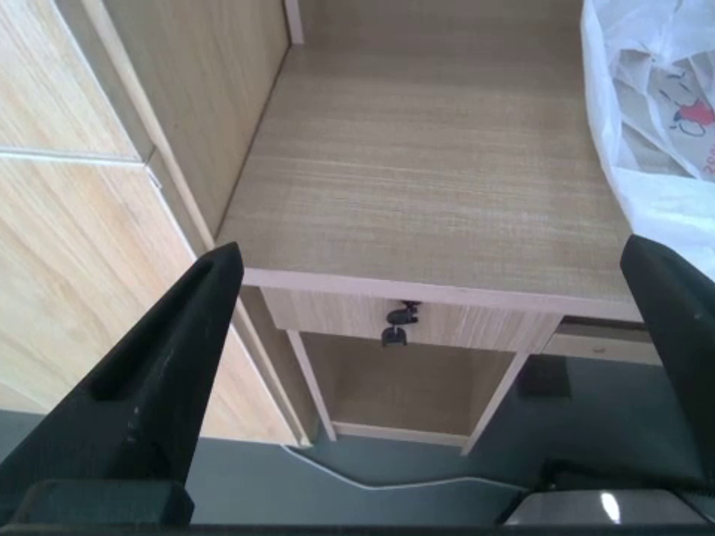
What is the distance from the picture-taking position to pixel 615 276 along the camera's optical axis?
1.338 ft

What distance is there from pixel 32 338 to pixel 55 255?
254 mm

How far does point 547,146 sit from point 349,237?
233mm

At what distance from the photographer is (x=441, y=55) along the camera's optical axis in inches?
23.31

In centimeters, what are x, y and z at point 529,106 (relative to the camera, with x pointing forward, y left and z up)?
(53.4, -19.0, 17.7)

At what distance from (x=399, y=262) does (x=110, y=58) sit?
0.248 metres

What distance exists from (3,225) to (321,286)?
0.882ft

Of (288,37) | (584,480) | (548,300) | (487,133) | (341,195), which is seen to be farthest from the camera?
(584,480)

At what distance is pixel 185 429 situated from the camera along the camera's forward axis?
98 mm

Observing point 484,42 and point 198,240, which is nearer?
point 198,240

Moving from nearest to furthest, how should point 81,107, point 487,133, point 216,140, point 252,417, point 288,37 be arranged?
point 81,107 < point 216,140 < point 487,133 < point 288,37 < point 252,417

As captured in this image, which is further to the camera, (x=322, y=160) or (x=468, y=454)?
(x=468, y=454)

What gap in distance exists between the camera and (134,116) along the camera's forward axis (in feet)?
1.056

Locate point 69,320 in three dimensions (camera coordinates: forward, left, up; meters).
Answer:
(0.576, 0.327, -0.061)

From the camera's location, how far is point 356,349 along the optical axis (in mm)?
1015

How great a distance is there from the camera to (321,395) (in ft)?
2.588

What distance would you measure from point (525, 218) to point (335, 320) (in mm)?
212

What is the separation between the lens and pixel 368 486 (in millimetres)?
990

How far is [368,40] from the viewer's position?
610mm

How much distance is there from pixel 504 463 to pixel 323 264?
785 millimetres

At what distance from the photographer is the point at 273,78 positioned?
56.1 cm

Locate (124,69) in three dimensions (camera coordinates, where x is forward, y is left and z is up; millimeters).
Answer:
(298, 136, 117)

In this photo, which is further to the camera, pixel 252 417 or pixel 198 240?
pixel 252 417
